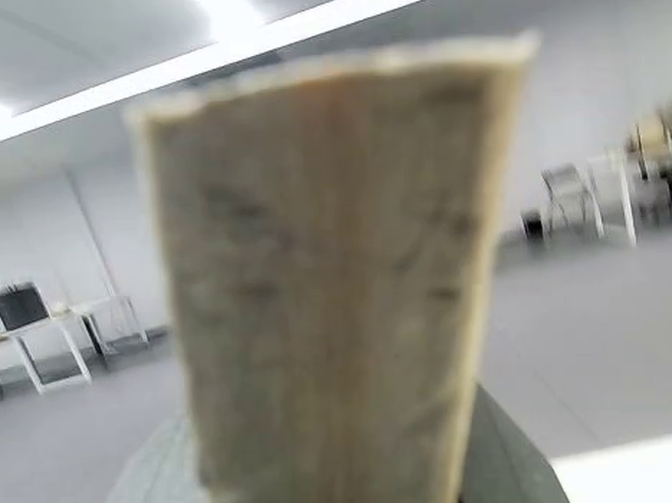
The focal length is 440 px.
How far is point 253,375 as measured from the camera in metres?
0.07

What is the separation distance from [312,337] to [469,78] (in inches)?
1.86

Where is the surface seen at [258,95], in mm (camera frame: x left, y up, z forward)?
(11, 22, 68)

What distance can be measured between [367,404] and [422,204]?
3.4 cm

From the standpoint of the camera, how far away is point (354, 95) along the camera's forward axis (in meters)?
0.07

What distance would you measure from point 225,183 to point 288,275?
17 mm

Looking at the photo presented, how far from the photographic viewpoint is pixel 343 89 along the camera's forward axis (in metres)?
0.07

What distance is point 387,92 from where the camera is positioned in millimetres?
69

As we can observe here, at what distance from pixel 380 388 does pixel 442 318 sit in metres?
0.02

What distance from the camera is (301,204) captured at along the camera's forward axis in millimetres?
68

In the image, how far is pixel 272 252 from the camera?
0.223 feet

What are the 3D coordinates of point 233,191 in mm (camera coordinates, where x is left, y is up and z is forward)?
(16, 9, 69)

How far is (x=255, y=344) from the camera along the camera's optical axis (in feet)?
0.23

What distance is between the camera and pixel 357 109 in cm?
6.9

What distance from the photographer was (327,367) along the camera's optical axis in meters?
0.07

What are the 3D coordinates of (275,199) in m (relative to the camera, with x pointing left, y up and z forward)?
(0.009, 0.008, 0.068)

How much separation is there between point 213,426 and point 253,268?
0.091ft
